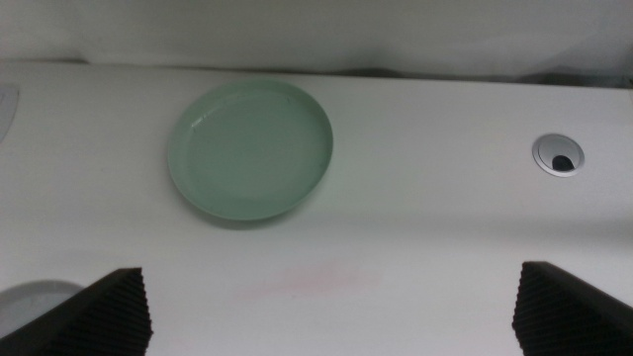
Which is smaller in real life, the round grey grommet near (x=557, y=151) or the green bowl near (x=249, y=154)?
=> The round grey grommet.
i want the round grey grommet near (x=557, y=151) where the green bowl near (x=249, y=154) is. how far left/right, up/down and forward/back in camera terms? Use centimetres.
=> Left 35.7 cm / down 0.2 cm / forward 1.8 cm.
